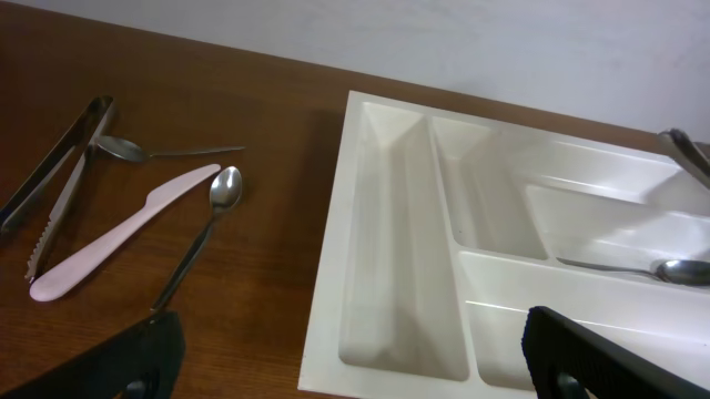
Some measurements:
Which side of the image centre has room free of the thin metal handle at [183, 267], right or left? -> right
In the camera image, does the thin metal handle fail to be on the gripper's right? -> yes
